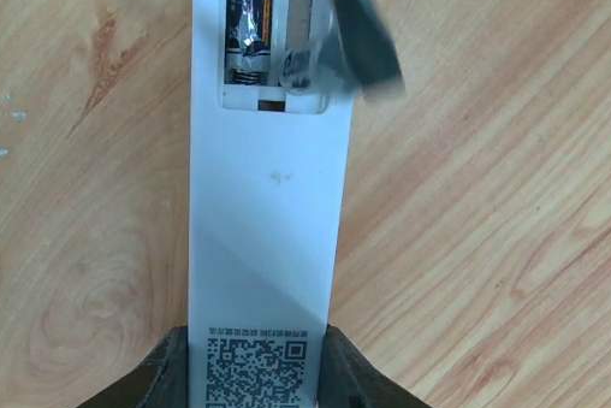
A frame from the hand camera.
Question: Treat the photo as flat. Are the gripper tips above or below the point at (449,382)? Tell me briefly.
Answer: In the photo, the gripper tips are above the point at (449,382).

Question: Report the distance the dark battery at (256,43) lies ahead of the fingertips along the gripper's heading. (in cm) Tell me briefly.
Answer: The dark battery at (256,43): 2.6 cm.

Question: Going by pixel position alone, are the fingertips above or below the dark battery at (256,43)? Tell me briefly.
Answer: The fingertips appear below the dark battery at (256,43) in the photo.

